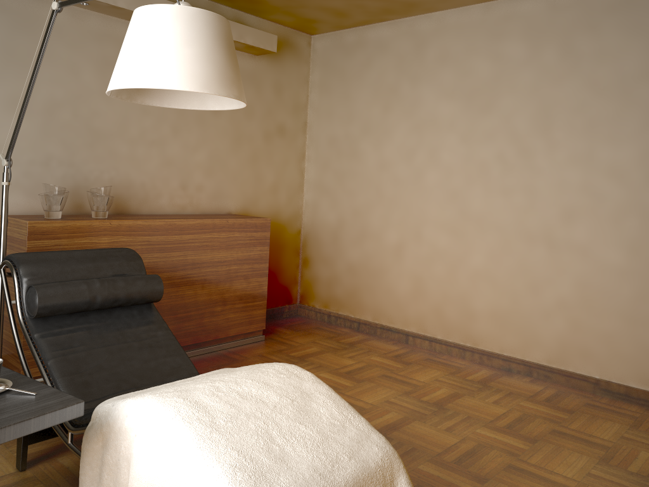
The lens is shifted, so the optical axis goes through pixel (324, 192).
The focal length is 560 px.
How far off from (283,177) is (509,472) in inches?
117

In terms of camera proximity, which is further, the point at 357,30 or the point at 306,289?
the point at 306,289

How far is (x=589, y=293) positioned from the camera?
3367mm

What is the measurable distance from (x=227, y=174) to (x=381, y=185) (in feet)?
3.97

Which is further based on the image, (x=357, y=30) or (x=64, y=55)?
(x=357, y=30)

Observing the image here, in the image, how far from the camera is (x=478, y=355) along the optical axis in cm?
383

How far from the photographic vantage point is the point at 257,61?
14.8 ft

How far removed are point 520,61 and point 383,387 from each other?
2.25 meters

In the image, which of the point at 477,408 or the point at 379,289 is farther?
the point at 379,289

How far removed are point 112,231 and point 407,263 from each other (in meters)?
2.14

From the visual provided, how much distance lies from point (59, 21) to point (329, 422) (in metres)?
2.86

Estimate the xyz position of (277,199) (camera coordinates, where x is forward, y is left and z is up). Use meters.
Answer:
(4.74, 0.39, -0.05)

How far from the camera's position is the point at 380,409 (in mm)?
2925

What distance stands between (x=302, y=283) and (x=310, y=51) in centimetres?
205

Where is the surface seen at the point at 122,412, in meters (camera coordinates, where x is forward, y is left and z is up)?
(1.67, 0.60, -0.65)

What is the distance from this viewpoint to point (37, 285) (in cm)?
222

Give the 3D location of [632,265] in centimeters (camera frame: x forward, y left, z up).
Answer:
(321, -177, -41)

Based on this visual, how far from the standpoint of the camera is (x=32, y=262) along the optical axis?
2.34m

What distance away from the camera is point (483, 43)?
12.7 ft

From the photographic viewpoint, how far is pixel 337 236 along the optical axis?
185 inches

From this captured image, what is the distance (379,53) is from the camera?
4452 mm

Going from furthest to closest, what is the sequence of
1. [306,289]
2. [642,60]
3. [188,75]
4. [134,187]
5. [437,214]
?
[306,289] > [437,214] > [134,187] > [642,60] > [188,75]

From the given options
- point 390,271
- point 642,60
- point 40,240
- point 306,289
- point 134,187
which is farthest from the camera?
point 306,289
